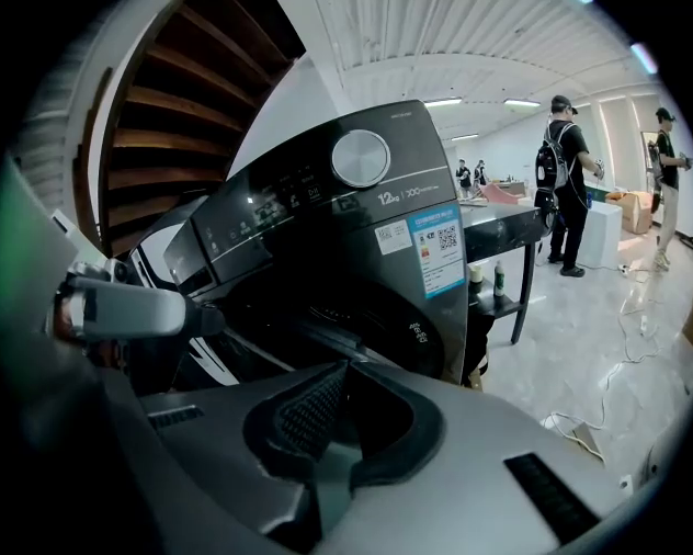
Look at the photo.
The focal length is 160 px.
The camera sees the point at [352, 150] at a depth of 14.9 centimeters.
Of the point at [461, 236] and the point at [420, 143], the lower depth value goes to the point at [420, 143].
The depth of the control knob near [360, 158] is 15.1 centimeters.
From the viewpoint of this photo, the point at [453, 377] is 30.9 centimeters away.
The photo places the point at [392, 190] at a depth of 17.3 centimeters.
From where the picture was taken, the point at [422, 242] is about 19.1 centimeters away.
